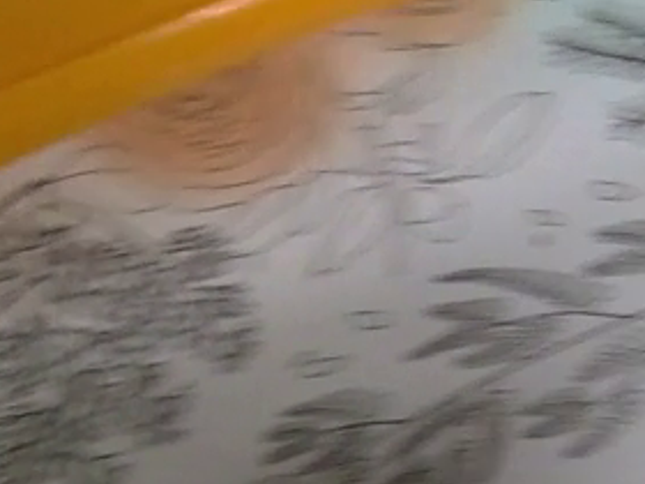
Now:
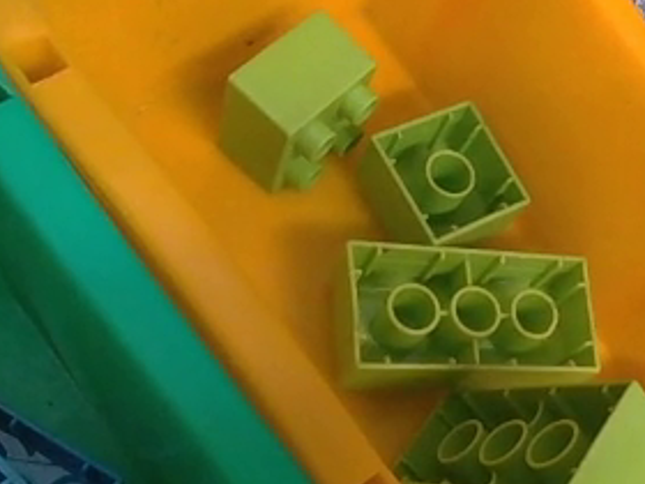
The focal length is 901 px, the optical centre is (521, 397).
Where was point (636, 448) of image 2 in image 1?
out of view
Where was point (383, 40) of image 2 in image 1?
out of view
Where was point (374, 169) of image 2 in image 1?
out of view
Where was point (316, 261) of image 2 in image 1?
out of view
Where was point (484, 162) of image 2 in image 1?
out of view
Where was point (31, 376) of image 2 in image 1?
out of view
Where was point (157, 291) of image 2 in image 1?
out of view
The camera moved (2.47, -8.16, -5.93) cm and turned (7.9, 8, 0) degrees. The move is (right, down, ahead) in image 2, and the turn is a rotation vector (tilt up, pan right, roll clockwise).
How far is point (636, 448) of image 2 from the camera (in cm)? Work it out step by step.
In image 1: out of view, so can't triangulate
Depth ≈ 18.3 cm
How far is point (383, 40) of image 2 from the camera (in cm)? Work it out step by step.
In image 1: out of view, so can't triangulate
Depth ≈ 25.3 cm
